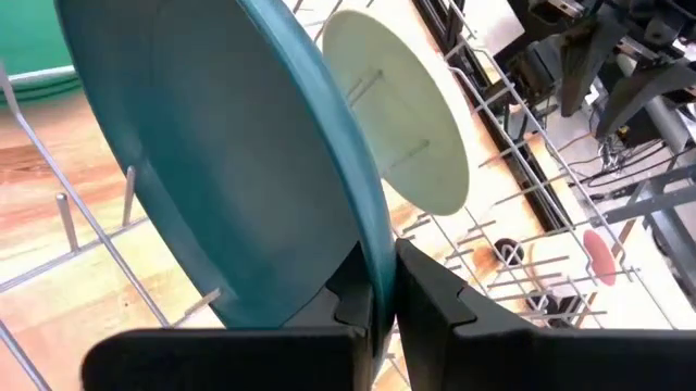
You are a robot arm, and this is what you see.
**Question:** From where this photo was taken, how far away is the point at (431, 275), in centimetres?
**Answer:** 8.0

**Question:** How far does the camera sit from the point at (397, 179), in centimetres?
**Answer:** 36.8

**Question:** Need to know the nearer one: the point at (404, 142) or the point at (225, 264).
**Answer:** point at (225, 264)

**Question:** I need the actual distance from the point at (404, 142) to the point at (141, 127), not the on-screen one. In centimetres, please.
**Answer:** 21.9

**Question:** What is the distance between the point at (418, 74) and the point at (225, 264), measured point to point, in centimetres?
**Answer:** 18.1

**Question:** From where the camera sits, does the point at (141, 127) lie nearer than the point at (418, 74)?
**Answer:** yes

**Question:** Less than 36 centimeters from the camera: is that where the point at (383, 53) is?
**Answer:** yes

